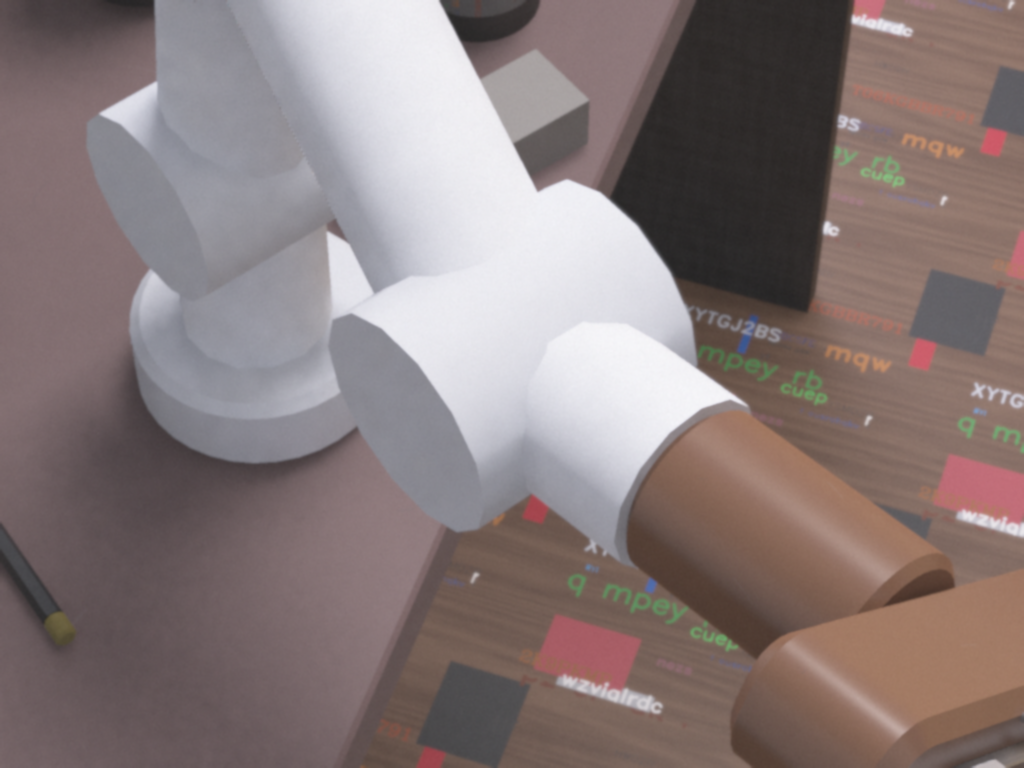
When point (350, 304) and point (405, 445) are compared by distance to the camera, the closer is point (405, 445).
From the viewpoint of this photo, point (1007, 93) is 2017 mm away.
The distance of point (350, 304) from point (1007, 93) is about 1057 mm.
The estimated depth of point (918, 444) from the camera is 1832 mm.
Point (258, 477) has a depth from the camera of 1054 mm.
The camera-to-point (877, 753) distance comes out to 670 mm.
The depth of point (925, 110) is 2008 mm.
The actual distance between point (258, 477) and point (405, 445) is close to 243 mm.
